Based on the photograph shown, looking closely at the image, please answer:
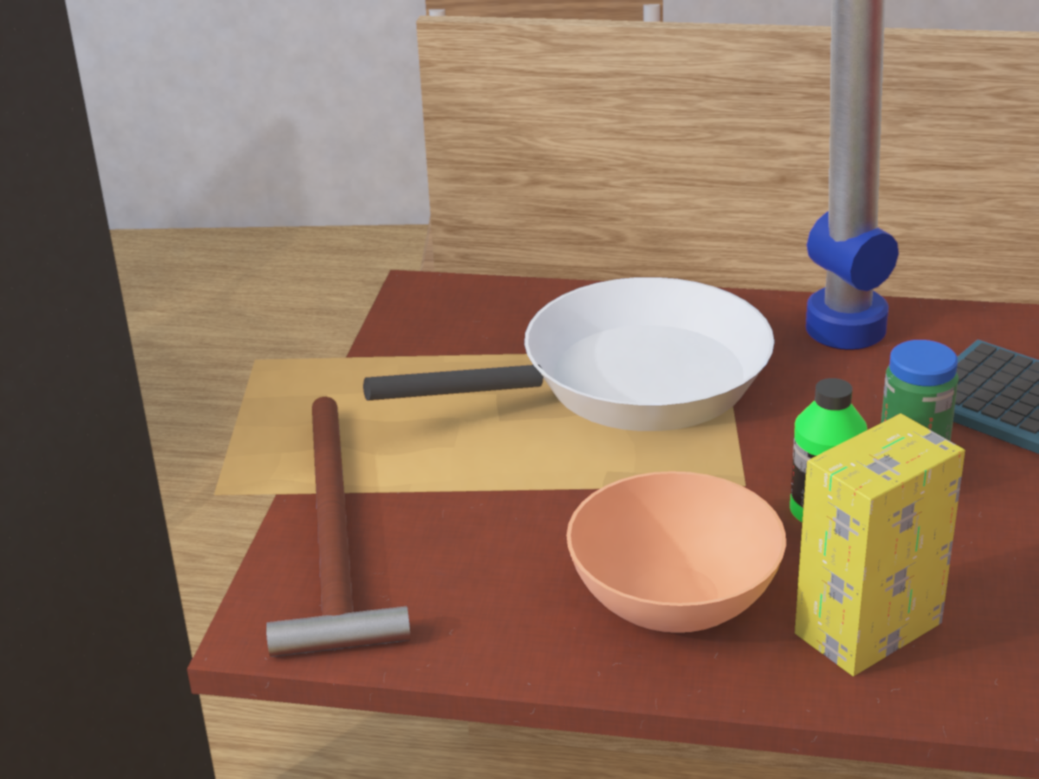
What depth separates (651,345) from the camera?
1.640 metres

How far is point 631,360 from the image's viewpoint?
1617 millimetres

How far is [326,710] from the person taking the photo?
101.17 inches

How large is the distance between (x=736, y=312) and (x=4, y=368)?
737 mm

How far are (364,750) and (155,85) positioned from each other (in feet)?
6.353

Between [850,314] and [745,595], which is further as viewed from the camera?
[850,314]

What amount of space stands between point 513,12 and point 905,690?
191.2cm

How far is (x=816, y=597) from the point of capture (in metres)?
1.233

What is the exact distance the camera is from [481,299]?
1.740 metres

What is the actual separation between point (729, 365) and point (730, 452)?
0.143m

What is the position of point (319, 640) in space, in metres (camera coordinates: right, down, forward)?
(-0.156, 0.195, 1.262)

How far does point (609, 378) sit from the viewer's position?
5.218 ft

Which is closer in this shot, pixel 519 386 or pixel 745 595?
pixel 745 595

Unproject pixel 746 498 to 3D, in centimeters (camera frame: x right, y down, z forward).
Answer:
(18.6, 8.9, 132.8)

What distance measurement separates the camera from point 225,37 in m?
3.750

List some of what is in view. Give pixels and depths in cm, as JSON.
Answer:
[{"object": "bowl", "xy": [675, 549], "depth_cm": 135.3}, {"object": "pan", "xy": [624, 355], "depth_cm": 162.6}]

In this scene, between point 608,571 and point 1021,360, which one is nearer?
point 608,571

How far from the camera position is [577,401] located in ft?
4.960
